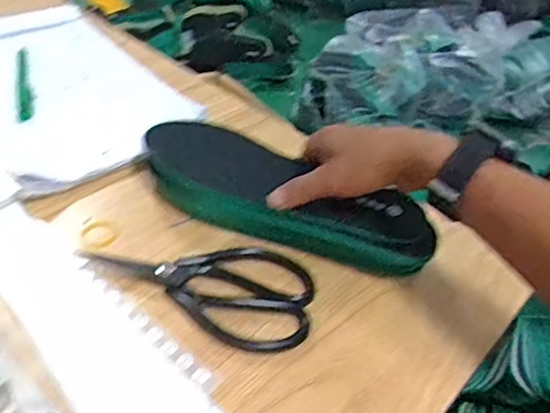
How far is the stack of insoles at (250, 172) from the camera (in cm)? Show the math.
Edge pixels: (144, 146), (435, 254)
True size ≈ 27.1 cm
Apparent size = sqrt((435 - 144)^2 + (254 - 146)^2) = 310 px
Focal length ≈ 580 px
Distance = focal length * true size / apparent size = 580 * 27.1 / 310 = 50.7 cm
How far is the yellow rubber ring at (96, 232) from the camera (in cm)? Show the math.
Edge pixels: (79, 234), (117, 234)
True size ≈ 3.2 cm
Apparent size = 117 - 79 = 38 px
Distance = focal length * true size / apparent size = 580 * 3.2 / 38 = 48.8 cm
